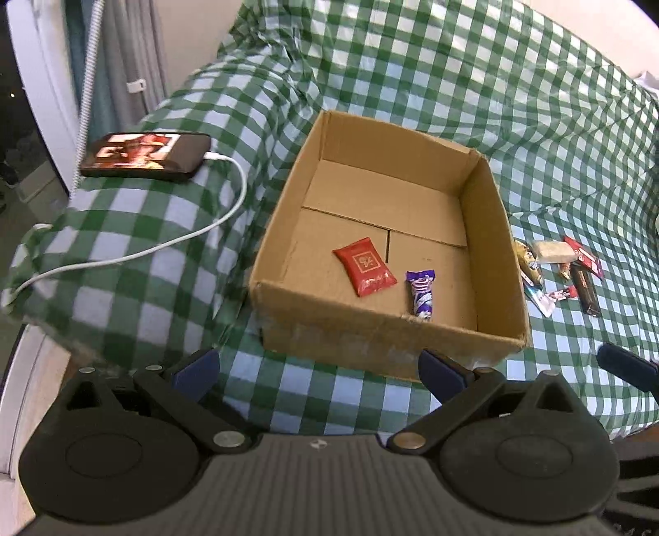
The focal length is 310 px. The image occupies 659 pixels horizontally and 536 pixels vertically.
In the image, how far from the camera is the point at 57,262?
0.638 ft

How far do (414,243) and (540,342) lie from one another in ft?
0.856

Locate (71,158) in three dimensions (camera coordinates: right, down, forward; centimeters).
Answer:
(-81.0, -37.9, 69.5)

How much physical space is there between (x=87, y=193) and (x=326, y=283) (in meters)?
0.301

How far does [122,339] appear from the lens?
0.204m

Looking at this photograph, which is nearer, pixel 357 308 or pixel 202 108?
pixel 357 308

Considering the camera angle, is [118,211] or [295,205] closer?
[118,211]

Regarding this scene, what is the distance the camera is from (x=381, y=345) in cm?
28.9

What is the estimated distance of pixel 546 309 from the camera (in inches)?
16.31

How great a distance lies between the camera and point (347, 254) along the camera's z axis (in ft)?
1.289

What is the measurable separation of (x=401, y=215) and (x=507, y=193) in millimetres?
301

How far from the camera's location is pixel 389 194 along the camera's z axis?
48.2 centimetres

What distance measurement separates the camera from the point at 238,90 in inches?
16.04

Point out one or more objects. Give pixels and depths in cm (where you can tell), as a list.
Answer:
- phone (146, 156): 27.6 cm
- white cable (165, 243)

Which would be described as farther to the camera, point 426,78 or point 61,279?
point 426,78

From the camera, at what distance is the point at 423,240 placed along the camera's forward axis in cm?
43.6

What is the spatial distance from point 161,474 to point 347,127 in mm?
498

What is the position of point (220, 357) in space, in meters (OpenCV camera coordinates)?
(-0.117, 0.096, 0.338)
